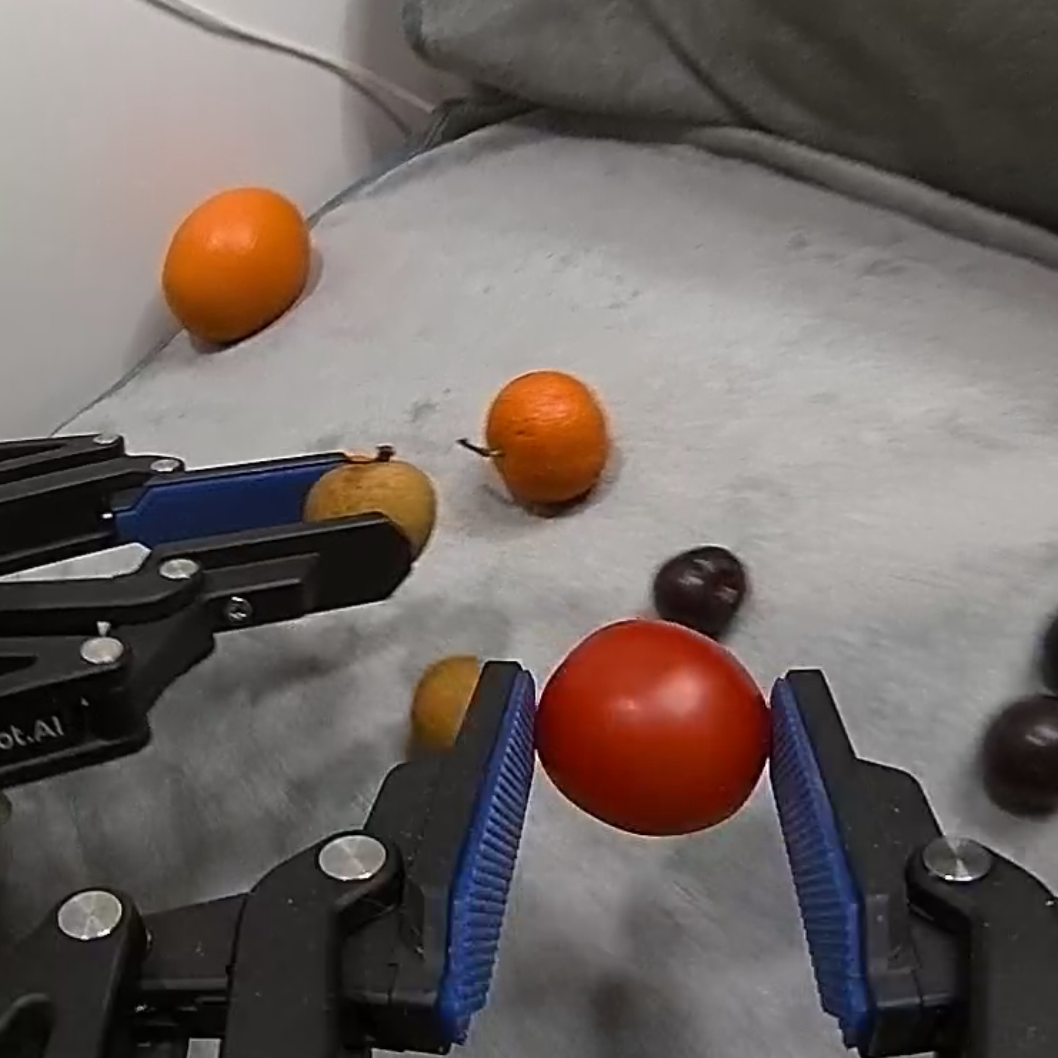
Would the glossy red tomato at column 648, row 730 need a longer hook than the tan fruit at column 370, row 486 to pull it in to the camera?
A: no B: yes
A: no
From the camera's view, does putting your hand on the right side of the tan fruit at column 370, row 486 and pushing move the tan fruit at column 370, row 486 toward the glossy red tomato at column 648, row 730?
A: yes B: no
B: no
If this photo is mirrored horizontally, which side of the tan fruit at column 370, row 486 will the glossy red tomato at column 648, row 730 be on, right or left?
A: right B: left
B: left
